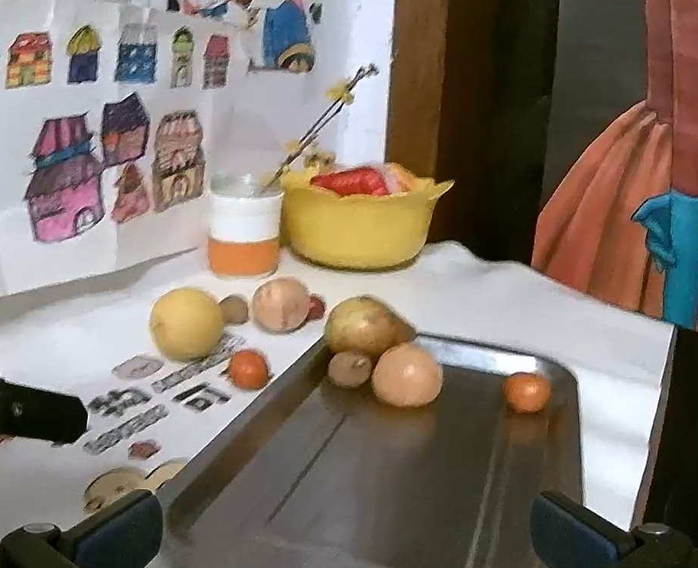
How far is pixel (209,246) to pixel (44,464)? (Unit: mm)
Roughly 364 mm.
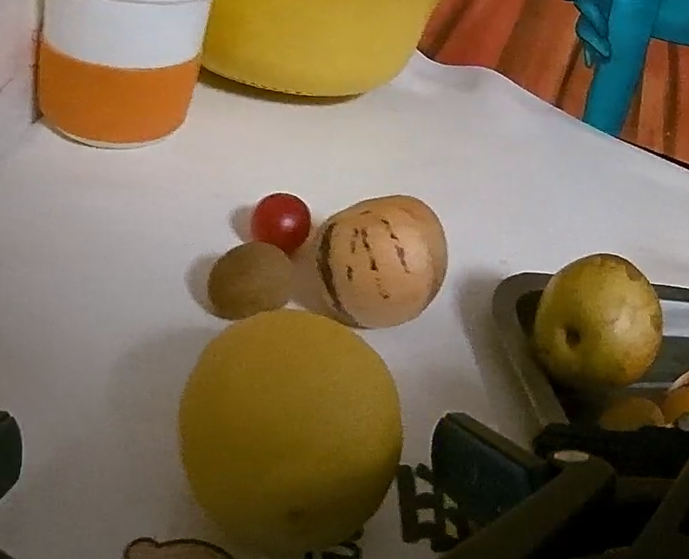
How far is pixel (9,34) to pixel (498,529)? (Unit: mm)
Roughly 262 mm.
